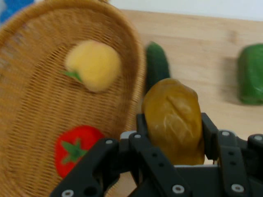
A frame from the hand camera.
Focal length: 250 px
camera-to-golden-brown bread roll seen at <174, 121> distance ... 6.7 inches.
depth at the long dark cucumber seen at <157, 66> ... 14.4 inches.
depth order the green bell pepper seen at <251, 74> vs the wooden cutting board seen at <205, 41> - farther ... The wooden cutting board.
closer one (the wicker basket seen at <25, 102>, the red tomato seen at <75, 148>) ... The red tomato.
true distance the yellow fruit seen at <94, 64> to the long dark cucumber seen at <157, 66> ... 3.6 inches.
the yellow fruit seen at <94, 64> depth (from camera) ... 13.7 inches.
